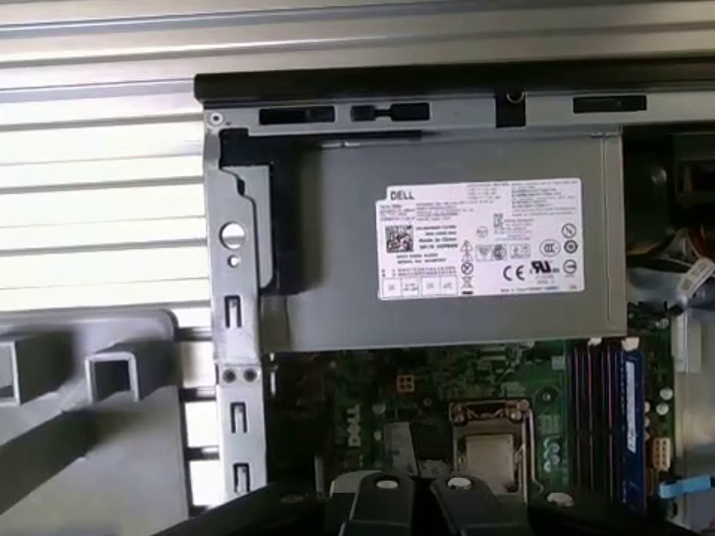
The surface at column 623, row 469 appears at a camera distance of 35.3 cm.
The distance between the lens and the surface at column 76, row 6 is 37.5 cm.
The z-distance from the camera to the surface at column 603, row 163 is 22.1 cm.
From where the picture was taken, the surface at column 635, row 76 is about 20.9 cm away.
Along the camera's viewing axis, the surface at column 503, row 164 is 22.1 cm out.
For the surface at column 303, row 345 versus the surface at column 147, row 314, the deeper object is the surface at column 147, row 314.
